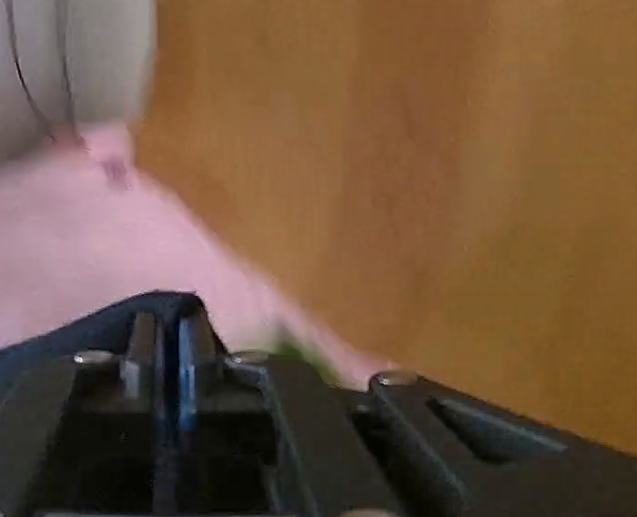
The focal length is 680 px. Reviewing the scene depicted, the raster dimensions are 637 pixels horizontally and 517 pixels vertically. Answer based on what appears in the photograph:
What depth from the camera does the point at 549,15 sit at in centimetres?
27.5

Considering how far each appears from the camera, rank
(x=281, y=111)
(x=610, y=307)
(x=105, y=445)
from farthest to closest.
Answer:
(x=281, y=111) → (x=610, y=307) → (x=105, y=445)

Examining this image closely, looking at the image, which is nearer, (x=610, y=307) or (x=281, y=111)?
(x=610, y=307)

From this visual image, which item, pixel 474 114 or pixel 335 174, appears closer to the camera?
pixel 474 114

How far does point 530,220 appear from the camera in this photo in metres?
0.327

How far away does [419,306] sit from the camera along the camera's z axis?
1.340ft

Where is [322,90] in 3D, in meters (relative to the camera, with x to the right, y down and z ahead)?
(0.004, -0.100, 0.400)

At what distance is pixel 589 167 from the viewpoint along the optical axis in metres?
0.292

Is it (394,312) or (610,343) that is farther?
(394,312)

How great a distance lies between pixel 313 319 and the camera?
0.487m

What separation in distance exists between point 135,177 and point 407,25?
0.337 meters

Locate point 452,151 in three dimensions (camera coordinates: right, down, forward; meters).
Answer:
(0.071, -0.054, 0.349)

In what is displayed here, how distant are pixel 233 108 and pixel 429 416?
1.338 ft

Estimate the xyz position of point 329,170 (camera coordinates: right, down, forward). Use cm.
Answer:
(0.7, -5.4, 42.2)

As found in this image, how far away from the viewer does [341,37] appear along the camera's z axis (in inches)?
14.62

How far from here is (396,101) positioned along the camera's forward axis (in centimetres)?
36.3

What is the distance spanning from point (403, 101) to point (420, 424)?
297mm

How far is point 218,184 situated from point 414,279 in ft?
0.608

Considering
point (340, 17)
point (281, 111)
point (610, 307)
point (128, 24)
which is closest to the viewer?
point (610, 307)

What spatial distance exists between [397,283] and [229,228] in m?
0.164

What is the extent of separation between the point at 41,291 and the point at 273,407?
439 millimetres

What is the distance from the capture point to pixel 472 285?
371 millimetres

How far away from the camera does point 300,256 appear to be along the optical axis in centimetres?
47.5
